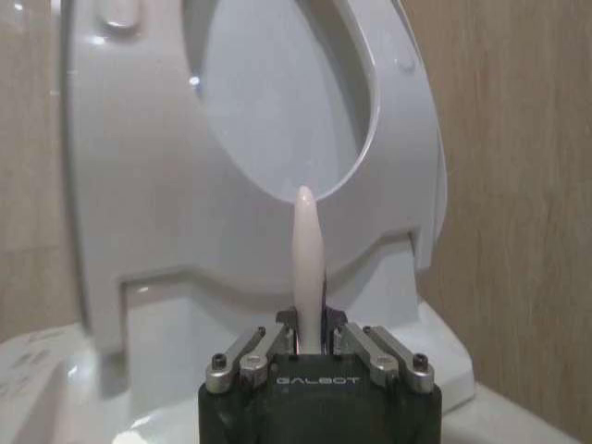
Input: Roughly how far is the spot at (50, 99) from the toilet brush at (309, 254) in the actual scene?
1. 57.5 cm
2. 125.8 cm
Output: 1
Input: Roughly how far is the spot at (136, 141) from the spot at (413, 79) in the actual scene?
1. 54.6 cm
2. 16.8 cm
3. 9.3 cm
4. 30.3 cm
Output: 4
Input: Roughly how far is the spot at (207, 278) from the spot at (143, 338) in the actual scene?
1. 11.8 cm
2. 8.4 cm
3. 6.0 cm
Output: 3
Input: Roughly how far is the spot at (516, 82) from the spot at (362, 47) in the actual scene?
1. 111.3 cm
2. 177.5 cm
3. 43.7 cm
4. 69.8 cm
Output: 3
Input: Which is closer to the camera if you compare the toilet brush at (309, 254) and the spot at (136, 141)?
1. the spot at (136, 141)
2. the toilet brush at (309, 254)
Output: 2
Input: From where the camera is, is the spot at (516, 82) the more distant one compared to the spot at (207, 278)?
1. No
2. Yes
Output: 2
